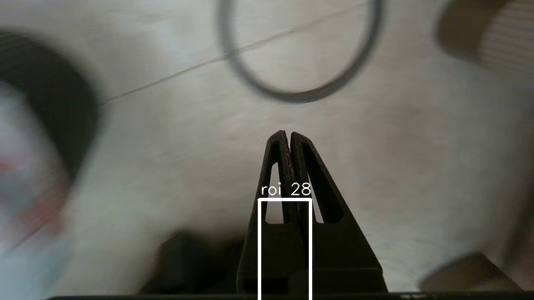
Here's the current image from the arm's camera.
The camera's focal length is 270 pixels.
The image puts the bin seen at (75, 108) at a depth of 12.4 in.
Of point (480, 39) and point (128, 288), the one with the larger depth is point (128, 288).
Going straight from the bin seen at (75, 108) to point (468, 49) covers 22.4 in.
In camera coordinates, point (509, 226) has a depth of 34.7 in.
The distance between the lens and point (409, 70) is 19.4 in.
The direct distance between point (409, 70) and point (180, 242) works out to 22.0 in.
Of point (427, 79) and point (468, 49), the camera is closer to point (468, 49).
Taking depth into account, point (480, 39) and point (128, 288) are 34.7 in apart.
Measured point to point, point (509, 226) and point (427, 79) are 28.9 in apart.
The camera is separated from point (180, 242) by 21.7 in.
